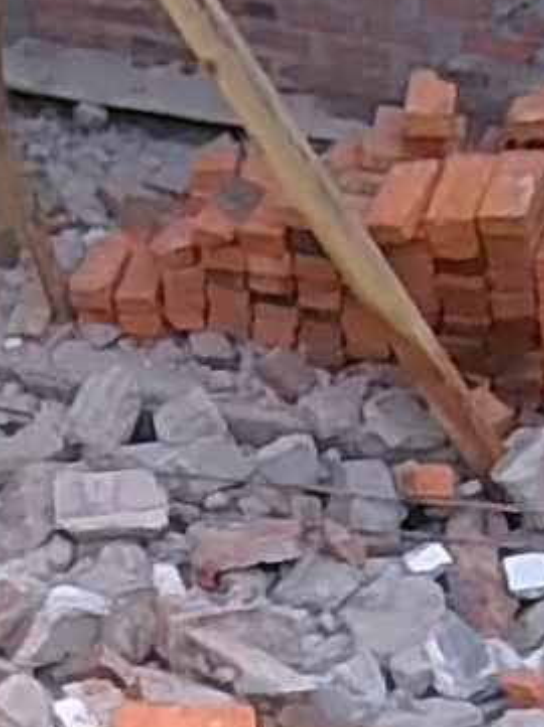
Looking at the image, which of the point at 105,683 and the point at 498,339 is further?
the point at 498,339

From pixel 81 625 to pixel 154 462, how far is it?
0.453 metres

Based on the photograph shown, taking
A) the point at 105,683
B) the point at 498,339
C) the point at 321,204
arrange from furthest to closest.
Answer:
the point at 498,339 → the point at 321,204 → the point at 105,683

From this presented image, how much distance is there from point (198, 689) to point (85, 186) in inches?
48.03

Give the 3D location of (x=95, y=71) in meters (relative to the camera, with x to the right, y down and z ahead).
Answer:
(-0.352, -0.574, 2.748)

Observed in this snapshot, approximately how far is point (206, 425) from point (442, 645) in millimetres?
585

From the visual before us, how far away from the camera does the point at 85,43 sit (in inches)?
113.20

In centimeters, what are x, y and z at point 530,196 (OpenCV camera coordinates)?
(36.1, -23.0, 198.7)

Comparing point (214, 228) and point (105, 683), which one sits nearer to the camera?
point (105, 683)

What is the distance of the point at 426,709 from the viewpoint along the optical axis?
1745 mm

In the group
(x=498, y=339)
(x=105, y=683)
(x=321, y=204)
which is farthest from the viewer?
(x=498, y=339)

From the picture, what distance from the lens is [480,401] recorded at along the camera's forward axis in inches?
85.54

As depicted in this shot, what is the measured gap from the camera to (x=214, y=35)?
6.029ft

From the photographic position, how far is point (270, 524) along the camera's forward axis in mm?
2046

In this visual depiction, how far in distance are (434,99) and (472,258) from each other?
0.795 feet

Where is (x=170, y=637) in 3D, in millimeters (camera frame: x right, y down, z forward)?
(-135, 367, 1778)

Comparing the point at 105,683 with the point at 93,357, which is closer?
the point at 105,683

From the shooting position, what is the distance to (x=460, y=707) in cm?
174.2

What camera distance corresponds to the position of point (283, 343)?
227.7cm

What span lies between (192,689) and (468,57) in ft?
4.887

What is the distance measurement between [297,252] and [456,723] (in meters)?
0.812

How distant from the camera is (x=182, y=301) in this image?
2.309 m

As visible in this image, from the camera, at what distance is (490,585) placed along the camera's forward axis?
1.947 meters
